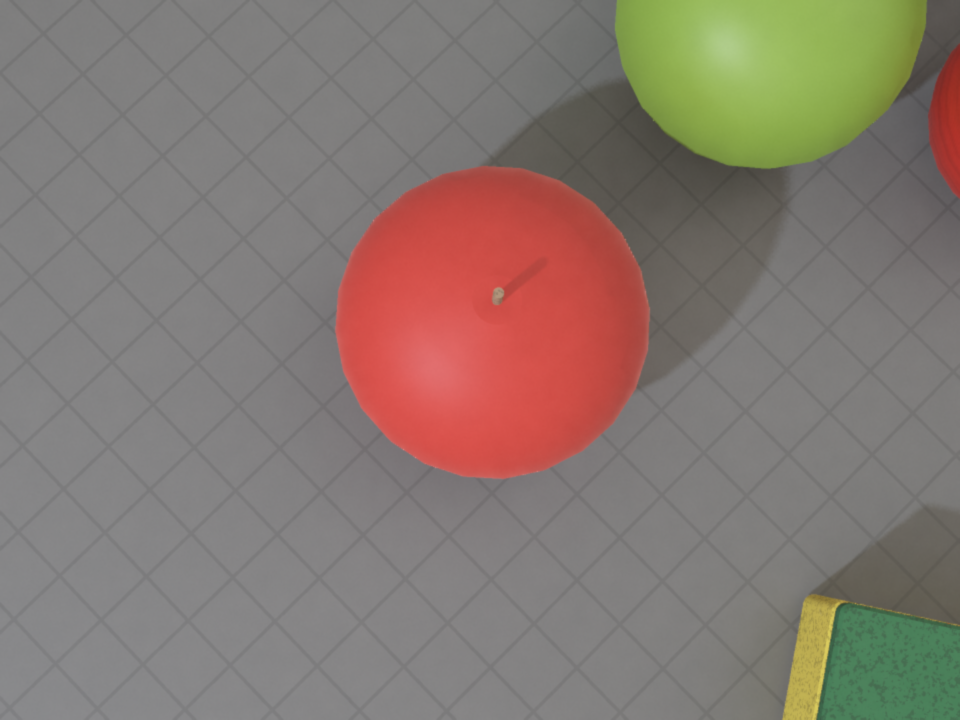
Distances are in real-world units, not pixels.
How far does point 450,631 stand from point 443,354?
0.103 metres

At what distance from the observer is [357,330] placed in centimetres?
32.0

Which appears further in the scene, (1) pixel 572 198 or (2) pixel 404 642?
(2) pixel 404 642

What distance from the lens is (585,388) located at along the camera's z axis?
1.029ft

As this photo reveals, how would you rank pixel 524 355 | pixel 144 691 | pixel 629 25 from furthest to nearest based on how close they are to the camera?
1. pixel 144 691
2. pixel 629 25
3. pixel 524 355

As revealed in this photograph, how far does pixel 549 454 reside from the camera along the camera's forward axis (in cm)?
32.4

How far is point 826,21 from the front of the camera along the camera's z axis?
0.317m

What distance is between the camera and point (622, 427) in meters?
0.379

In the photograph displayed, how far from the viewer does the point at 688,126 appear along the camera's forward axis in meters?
0.344

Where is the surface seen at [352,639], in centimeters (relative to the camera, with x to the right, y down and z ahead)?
(-3.7, 8.0, 37.1)

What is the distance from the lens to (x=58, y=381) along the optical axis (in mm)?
377

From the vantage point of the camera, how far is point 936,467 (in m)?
0.380

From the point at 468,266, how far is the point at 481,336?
1.7cm

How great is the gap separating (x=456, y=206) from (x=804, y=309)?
4.95 inches

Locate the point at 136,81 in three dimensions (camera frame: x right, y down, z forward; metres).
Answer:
(-0.104, -0.084, 0.388)

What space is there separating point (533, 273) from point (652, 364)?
0.086 meters

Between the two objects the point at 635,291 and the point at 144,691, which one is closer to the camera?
the point at 635,291

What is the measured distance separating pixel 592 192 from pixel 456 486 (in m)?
0.097

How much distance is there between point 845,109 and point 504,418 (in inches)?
4.71

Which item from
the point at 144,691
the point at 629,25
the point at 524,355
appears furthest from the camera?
the point at 144,691

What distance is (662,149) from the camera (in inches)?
15.31

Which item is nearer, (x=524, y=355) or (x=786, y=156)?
(x=524, y=355)

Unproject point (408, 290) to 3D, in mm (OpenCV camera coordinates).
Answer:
(-17, -17, 310)
